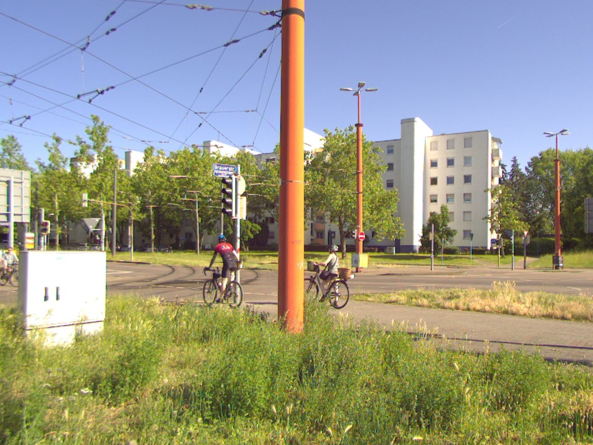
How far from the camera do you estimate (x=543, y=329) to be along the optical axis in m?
8.06

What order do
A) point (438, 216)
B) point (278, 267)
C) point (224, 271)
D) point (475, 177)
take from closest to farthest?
point (278, 267)
point (224, 271)
point (438, 216)
point (475, 177)

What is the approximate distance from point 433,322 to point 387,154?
70189mm

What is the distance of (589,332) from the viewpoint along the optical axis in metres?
7.78

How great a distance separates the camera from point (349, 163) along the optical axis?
176 ft

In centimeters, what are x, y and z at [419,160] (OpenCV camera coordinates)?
(1973, -949, 7201)

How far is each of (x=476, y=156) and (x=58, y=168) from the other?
186 ft

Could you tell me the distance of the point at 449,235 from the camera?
60.1m

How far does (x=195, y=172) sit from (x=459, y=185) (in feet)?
134

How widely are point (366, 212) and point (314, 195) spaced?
645 centimetres

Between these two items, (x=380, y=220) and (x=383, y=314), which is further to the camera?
(x=380, y=220)

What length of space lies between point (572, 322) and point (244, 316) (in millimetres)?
6614

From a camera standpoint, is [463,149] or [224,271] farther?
[463,149]

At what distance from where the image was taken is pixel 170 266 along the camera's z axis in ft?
108

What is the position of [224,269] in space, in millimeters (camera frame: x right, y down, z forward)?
(-1885, 1203, 11952)

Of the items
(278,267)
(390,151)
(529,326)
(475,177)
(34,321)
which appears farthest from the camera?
(390,151)

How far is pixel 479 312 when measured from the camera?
10.1 metres

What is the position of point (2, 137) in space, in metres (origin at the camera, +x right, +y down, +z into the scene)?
(-35.66, -9.86, 57.11)

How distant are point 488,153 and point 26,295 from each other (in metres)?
74.4

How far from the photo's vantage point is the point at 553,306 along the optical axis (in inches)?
405

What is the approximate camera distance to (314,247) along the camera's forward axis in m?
77.6

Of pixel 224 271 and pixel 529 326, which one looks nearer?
pixel 529 326

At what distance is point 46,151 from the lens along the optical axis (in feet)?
169
